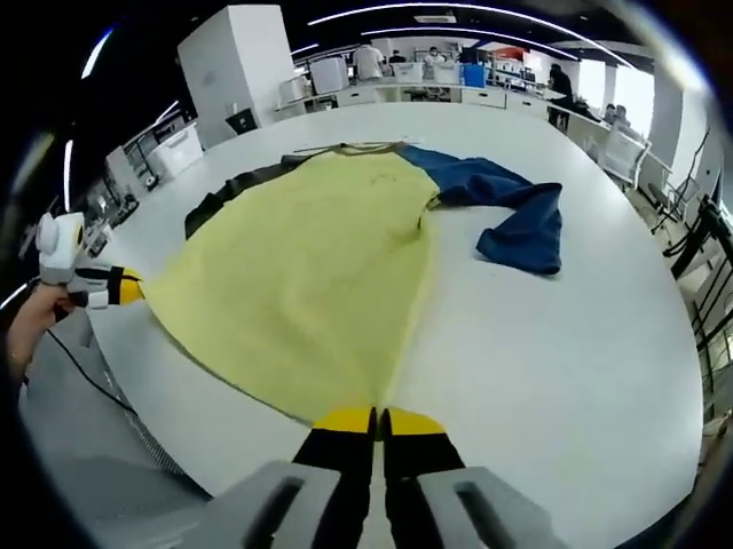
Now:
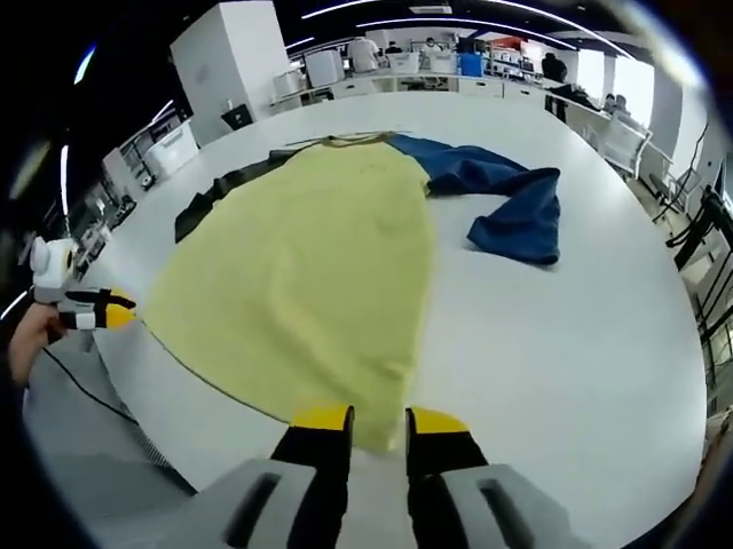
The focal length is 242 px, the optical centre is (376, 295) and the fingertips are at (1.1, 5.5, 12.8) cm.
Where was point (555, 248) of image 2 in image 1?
[556, 259]
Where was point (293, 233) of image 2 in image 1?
[307, 238]
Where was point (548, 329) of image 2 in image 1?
[550, 335]
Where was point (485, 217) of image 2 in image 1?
[492, 230]
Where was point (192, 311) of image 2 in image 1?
[203, 308]
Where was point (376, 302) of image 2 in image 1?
[387, 307]
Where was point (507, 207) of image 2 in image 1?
[513, 220]
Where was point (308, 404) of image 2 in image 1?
[322, 402]
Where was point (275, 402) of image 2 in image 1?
[289, 400]
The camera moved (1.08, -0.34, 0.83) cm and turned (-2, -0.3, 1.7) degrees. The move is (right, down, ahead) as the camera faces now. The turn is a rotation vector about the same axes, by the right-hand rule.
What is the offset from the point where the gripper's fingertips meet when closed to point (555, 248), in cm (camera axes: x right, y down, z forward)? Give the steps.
In image 1: (556, 259)
Lens distortion: too large to triangulate
Depth by eye ≈ 17.0 cm
Right of the camera ≈ 16.0 cm
Down from the camera ≈ -4.2 cm
From the fingertips = (right, down, depth) − fingertips = (16.0, -4.2, 17.0) − (1.1, 5.5, 12.8) = (14.9, -9.7, 4.2) cm
If I closed now, would that point be between the fingertips? no
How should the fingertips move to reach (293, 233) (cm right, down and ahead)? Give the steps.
In image 1: (307, 238)
Lens distortion: too large to triangulate
Depth by eye ≈ 23.4 cm
Right of the camera ≈ -8.5 cm
Down from the camera ≈ -6.4 cm
From the fingertips = (right, down, depth) − fingertips = (-8.5, -6.4, 23.4) − (1.1, 5.5, 12.8) = (-9.6, -11.9, 10.6) cm
If I closed now, would that point be between the fingertips? no
